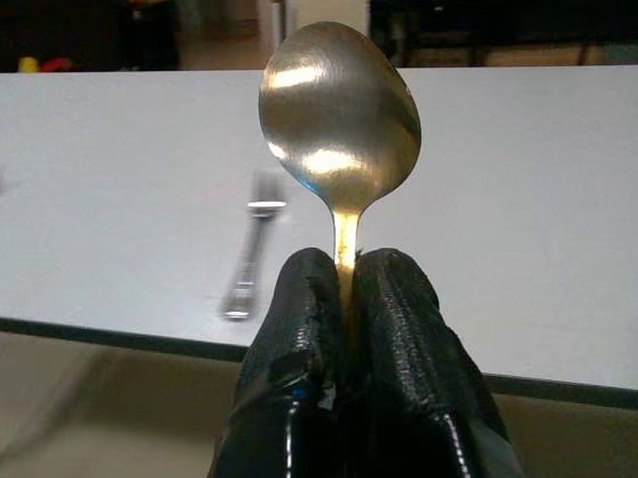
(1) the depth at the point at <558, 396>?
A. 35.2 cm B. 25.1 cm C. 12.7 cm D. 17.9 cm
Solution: B
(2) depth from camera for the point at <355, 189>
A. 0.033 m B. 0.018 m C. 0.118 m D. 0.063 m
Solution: C
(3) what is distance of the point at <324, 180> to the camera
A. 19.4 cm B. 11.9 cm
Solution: B
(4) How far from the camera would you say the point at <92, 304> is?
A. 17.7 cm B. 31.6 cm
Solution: B
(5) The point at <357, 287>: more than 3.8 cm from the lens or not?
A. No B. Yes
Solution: B
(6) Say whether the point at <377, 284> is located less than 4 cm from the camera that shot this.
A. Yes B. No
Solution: B
